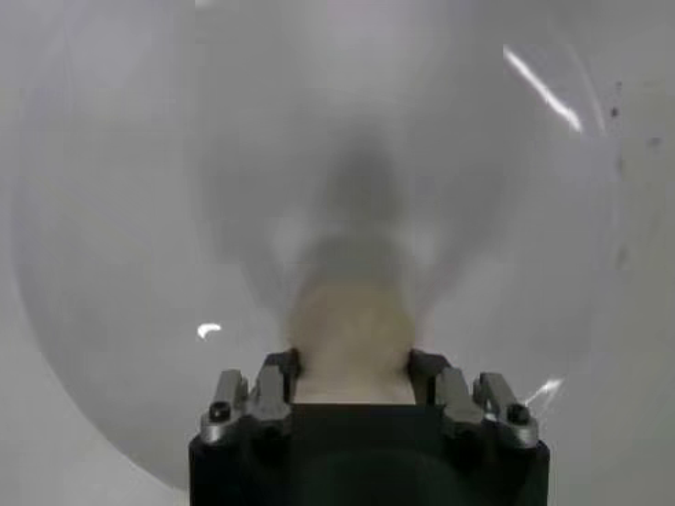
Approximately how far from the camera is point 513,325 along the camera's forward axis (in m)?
0.267

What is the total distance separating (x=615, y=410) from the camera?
0.898ft

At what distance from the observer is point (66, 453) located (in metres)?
0.249

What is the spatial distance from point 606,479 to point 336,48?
305mm

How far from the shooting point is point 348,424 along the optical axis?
0.506 feet

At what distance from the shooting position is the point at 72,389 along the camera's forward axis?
24.6 cm

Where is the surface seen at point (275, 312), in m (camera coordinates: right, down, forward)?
(-0.035, 0.034, 0.256)

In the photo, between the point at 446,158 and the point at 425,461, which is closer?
the point at 425,461

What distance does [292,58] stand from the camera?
240 mm

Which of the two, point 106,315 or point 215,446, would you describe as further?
point 106,315

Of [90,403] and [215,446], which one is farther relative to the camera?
[90,403]

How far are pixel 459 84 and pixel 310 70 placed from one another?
0.082 meters

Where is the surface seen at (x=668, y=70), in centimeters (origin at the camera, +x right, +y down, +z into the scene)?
(20.0, -11.0, 27.3)

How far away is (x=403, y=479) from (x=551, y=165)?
199 millimetres

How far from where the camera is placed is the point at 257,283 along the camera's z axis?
0.834 feet

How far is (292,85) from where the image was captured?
24.4 cm

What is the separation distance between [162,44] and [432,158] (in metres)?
0.154
